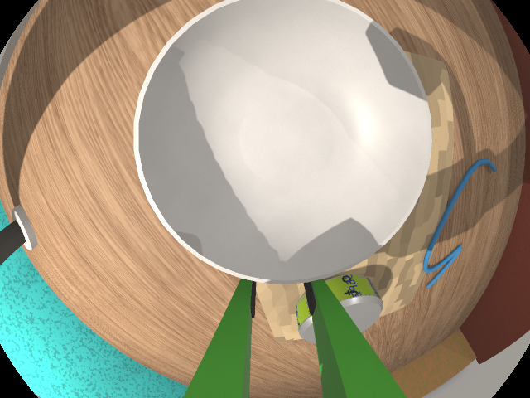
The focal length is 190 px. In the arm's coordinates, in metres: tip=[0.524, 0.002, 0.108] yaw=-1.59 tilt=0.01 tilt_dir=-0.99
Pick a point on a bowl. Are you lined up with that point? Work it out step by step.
Bowl: pixel (282, 138)
Where the gripper would land: (278, 259)
Error right in the picture ≈ 0.000 m
Error up in the picture ≈ 0.092 m
Picture right, in the arm's axes = (cos(yaw), sin(yaw)) = (cos(-1.59), sin(-1.59)) = (-0.019, -1.000)
Picture up, in the arm's axes = (-sin(yaw), cos(yaw)) = (1.000, -0.019)
Move = error right × picture right + error up × picture up = 0.000 × (-0.019, -1.000) + 0.092 × (1.000, -0.019) = (0.092, -0.002) m
New position = tip + move = (0.524, 0.002) + (0.092, -0.002) = (0.616, 0.000) m
Distance to move = √(0.092² + (-0.002)²) = 0.092 m
Lined up (within 0.02 m)? 0.092 ≥ 0.02, so no
